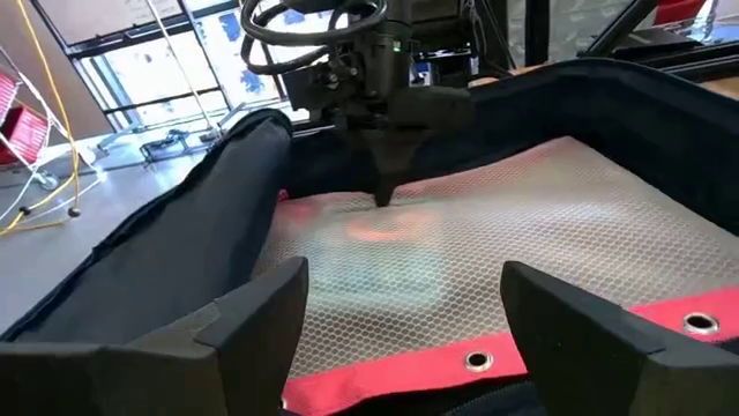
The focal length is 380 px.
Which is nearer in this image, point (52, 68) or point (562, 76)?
point (562, 76)

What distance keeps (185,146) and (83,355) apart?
3296 mm

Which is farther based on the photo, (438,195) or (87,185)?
(87,185)

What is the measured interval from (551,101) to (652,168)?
121mm

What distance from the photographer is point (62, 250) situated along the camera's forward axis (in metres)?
2.029

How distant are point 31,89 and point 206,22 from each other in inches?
55.47

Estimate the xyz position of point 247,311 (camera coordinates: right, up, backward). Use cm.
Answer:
(-2.3, -1.9, -6.9)

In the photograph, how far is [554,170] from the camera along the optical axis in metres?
0.350

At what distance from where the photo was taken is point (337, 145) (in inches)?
14.69

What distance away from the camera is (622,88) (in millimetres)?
327

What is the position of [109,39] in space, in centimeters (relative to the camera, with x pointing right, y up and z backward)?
(-198.6, 129.2, -278.2)

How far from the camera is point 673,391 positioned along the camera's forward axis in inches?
2.10

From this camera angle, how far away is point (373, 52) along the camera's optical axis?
28.7 centimetres

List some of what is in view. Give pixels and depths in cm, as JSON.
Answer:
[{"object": "pouch", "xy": [521, 231], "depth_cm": 28.2}]

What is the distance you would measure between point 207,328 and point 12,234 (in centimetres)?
321.4

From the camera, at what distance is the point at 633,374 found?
6.0 cm

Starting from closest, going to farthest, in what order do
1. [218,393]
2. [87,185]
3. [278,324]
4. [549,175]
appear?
1. [218,393]
2. [278,324]
3. [549,175]
4. [87,185]

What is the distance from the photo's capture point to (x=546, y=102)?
0.385 m
